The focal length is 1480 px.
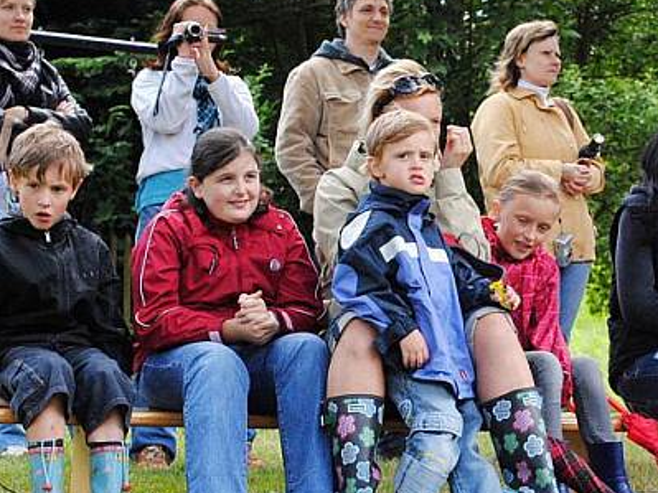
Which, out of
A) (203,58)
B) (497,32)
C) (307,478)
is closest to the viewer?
(307,478)

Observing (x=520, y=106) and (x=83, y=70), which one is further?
(x=83, y=70)

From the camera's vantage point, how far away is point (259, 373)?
448cm

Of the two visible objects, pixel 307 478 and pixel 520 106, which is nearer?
pixel 307 478

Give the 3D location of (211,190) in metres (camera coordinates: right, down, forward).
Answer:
(-0.36, -0.17, 4.64)

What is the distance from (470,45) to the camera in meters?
12.2

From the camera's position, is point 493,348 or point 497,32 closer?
point 493,348

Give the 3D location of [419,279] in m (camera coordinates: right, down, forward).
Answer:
(0.27, 0.10, 4.34)

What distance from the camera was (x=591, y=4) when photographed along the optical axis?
1296cm

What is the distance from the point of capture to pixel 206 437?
4.11m

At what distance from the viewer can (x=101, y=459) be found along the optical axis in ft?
14.1

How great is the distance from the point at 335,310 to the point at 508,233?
2.61ft

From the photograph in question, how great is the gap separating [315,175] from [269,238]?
109 centimetres

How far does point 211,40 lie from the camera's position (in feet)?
19.3

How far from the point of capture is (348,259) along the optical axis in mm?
4380

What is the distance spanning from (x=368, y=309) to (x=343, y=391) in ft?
0.83

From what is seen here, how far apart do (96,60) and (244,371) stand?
232 inches

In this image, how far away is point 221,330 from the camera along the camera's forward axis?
4.48 metres

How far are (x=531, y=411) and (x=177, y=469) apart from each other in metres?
1.98

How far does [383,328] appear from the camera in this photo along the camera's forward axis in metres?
4.21

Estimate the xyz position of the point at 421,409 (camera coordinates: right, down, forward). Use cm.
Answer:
(26, 47, 421)

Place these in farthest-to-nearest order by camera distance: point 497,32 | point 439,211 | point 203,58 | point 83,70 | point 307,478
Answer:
point 497,32 > point 83,70 > point 203,58 > point 439,211 > point 307,478

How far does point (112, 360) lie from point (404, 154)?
3.54ft
